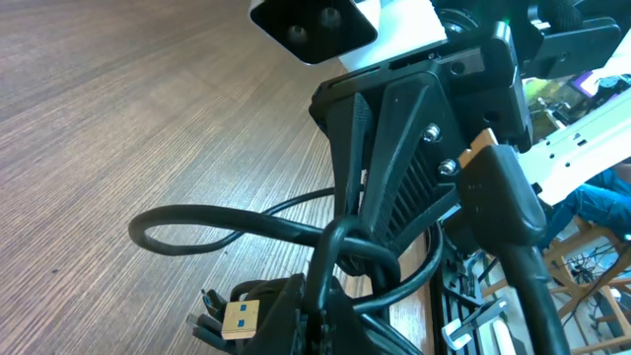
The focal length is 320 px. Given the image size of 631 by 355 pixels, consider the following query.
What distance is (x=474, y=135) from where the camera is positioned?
154 mm

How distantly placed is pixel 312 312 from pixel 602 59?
0.790ft

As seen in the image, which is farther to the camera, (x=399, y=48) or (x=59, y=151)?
(x=59, y=151)

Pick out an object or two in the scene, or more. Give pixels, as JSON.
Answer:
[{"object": "plug", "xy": [240, 318]}]

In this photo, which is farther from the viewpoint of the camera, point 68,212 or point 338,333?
point 68,212

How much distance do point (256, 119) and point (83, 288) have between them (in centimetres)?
30.6

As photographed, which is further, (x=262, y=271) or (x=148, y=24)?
(x=148, y=24)

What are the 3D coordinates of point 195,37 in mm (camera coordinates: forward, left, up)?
(536, 203, 237)

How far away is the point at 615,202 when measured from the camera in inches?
50.45

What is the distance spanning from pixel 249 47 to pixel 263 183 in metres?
0.33

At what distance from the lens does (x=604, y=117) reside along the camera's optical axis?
0.33 metres

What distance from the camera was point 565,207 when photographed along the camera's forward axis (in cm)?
136.9

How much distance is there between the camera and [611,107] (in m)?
0.33

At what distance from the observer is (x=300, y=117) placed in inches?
21.29

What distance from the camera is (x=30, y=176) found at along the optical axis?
274 mm

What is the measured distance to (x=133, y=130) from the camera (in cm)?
35.6

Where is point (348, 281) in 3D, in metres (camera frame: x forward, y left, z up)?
(0.372, -0.038, -0.120)

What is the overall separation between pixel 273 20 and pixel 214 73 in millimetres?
408
